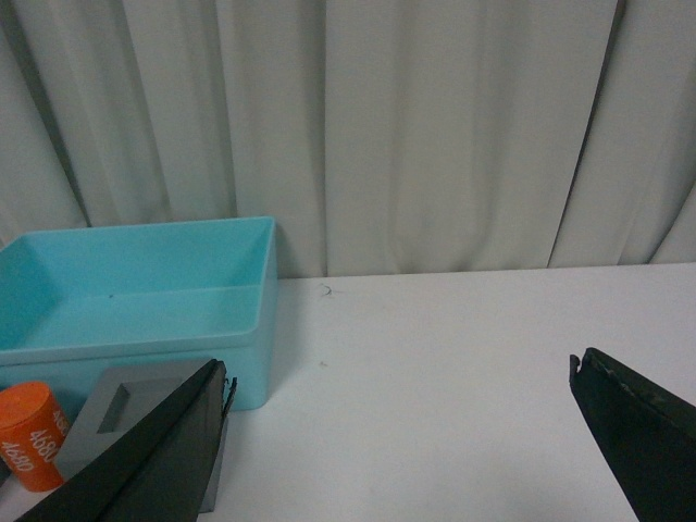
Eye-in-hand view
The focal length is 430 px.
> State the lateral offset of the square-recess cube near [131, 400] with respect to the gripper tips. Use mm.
left 185mm
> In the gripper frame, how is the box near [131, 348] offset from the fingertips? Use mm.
left 189mm; down 168mm; forward 198mm
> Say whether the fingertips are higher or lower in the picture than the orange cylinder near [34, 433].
higher
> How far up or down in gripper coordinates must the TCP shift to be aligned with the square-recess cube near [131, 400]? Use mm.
down 199mm
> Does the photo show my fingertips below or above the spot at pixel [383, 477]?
above
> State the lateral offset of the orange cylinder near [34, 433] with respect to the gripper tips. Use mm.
left 246mm
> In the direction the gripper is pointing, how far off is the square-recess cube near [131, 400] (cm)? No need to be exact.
17cm
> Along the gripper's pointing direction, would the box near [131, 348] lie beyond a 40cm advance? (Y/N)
N
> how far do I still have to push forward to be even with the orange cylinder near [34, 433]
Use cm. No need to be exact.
14cm
